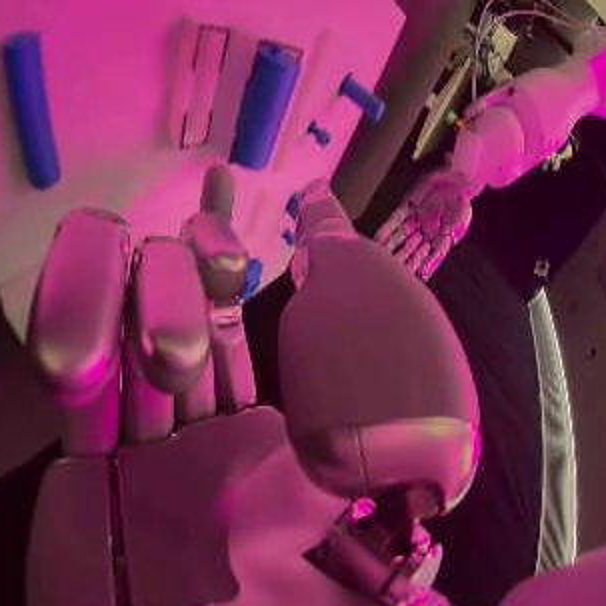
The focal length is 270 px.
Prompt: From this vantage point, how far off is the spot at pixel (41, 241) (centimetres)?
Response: The distance between the lens and the spot at pixel (41, 241) is 9 cm.

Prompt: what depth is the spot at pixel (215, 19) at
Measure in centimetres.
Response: Measured from the camera, the spot at pixel (215, 19) is 10 cm away.

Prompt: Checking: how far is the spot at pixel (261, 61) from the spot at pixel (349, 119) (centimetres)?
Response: The 3D distance between the spot at pixel (261, 61) and the spot at pixel (349, 119) comes to 20 cm.

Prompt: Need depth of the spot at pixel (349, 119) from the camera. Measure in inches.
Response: The spot at pixel (349, 119) lies at roughly 11 in from the camera.

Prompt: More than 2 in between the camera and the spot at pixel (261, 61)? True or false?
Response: True.

